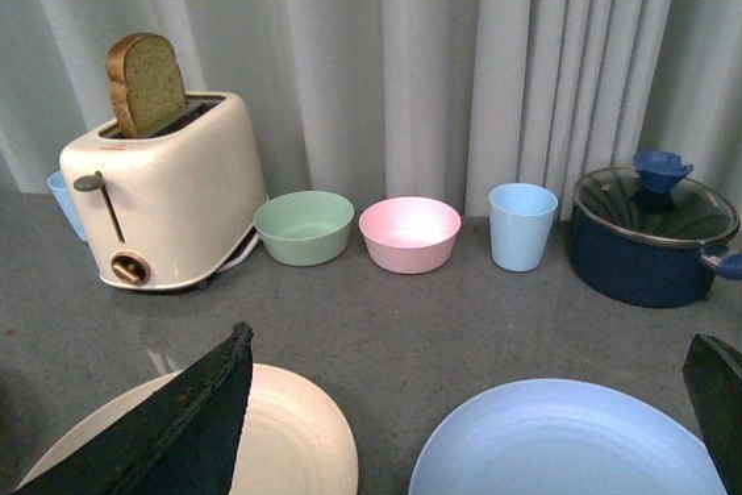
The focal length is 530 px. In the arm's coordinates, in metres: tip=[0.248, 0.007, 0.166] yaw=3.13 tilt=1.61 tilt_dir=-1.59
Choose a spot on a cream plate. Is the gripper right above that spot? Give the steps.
Cream plate: at (284, 461)
Spot straight below the gripper: below the image
Error right in the image ≈ -0.114 m
Error up in the image ≈ 0.177 m
Image right, in the arm's axes = (cos(yaw), sin(yaw)) = (cos(3.13), sin(3.13)) = (-1.000, 0.012)
Image up, in the arm's axes = (-sin(yaw), cos(yaw)) = (-0.012, -1.000)
Move = error right × image right + error up × image up = -0.114 × (-1.000, 0.012) + 0.177 × (-0.012, -1.000) = (0.112, -0.178) m
Goal = tip + move = (0.248, 0.007) + (0.112, -0.178) = (0.360, -0.171) m
Distance to move = √(0.112² + (-0.178)²) = 0.210 m
Lined up (within 0.02 m)? 0.210 ≥ 0.02, so no
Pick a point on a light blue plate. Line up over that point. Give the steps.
Light blue plate: at (572, 469)
Spot straight below the gripper: below the image
Error right in the image ≈ 0.094 m
Error up in the image ≈ 0.177 m
Image right, in the arm's axes = (cos(yaw), sin(yaw)) = (cos(3.13), sin(3.13)) = (-1.000, 0.012)
Image up, in the arm's axes = (-sin(yaw), cos(yaw)) = (-0.012, -1.000)
Move = error right × image right + error up × image up = 0.094 × (-1.000, 0.012) + 0.177 × (-0.012, -1.000) = (-0.096, -0.176) m
Goal = tip + move = (0.248, 0.007) + (-0.096, -0.176) = (0.152, -0.169) m
Distance to move = √((-0.096)² + (-0.176)²) = 0.200 m
Already lined up (within 0.02 m)? 0.200 ≥ 0.02, so no
